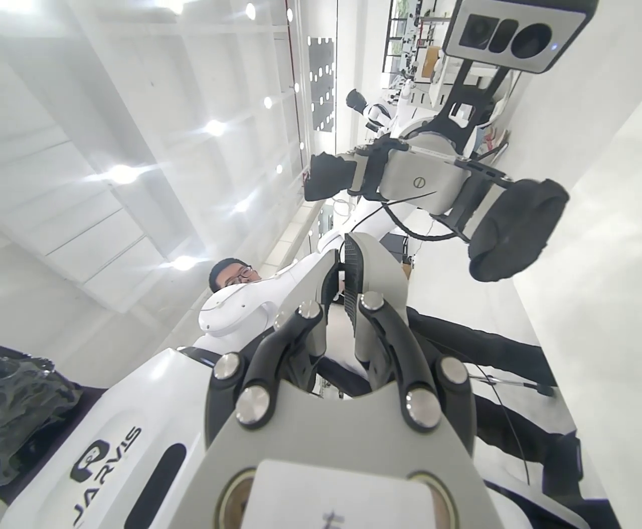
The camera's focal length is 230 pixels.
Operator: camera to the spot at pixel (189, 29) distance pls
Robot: 3416 mm
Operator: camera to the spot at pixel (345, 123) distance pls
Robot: 5889 mm
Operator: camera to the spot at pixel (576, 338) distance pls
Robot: 299 mm
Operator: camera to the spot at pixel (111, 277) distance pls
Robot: 3123 mm
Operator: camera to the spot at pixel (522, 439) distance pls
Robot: 764 mm
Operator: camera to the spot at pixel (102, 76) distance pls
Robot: 2733 mm
